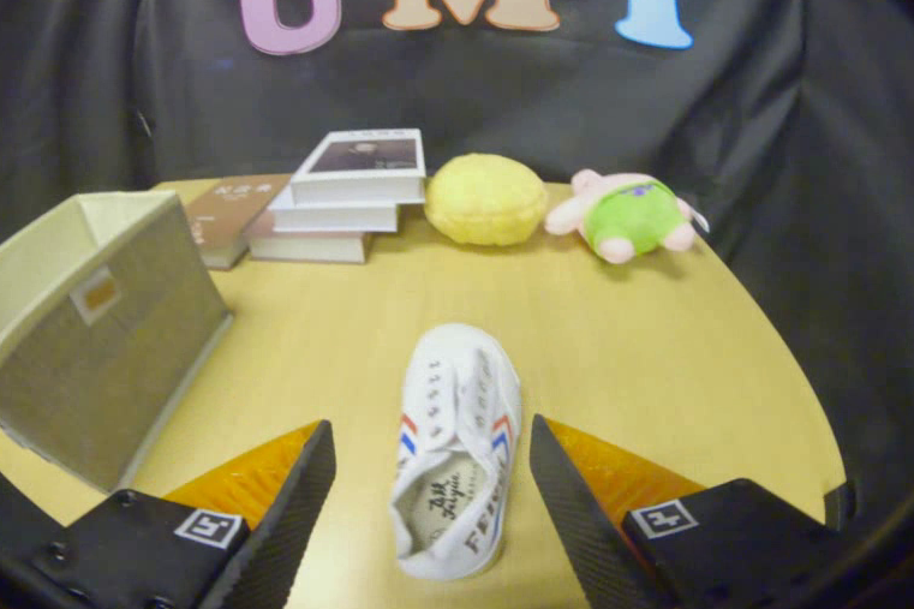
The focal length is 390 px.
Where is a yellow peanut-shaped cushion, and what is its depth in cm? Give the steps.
Pixel: (487, 193)
Edge pixels: (427, 196), (545, 203)
Span in pixels = √((545 − 427)² + (203 − 196)²) = 118 px
Real span ≈ 15.6 cm
Depth = focal length × real span ÷ span in pixels = 390 × 15.6 ÷ 118 = 51.6 cm
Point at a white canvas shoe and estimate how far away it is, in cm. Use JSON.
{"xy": [459, 431], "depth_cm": 23.0}
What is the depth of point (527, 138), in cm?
79.1
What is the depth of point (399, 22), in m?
0.681
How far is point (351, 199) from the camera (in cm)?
48.0
